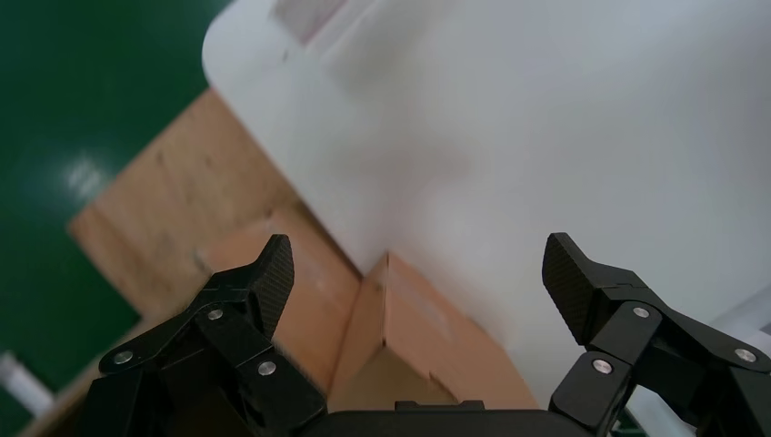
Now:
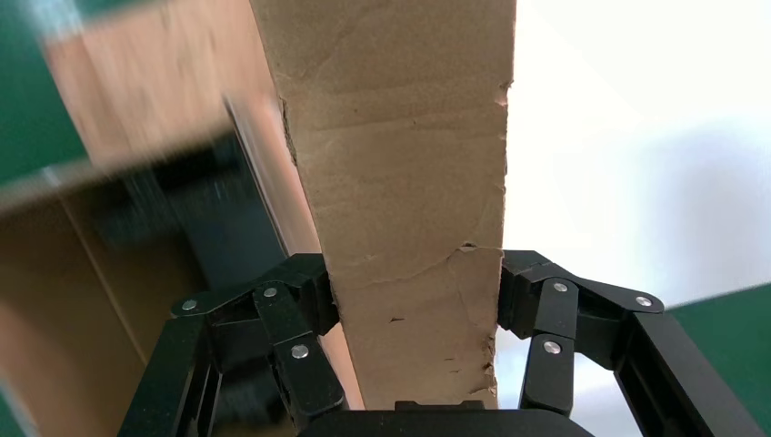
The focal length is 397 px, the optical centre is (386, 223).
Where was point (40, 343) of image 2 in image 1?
out of view
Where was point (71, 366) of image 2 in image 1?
out of view
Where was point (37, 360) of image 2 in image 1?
out of view
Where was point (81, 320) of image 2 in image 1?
out of view
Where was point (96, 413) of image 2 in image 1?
out of view
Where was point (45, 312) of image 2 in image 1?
out of view
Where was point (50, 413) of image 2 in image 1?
out of view
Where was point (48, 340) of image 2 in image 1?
out of view
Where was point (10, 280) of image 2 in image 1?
out of view
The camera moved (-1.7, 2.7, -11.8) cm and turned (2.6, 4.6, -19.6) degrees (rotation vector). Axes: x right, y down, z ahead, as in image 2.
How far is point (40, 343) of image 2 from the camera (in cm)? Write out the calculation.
In image 1: out of view, so can't triangulate
Depth by eye ~ 41.8 cm
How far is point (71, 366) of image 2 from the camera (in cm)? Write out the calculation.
In image 1: out of view, so can't triangulate
Depth by eye ~ 44.1 cm
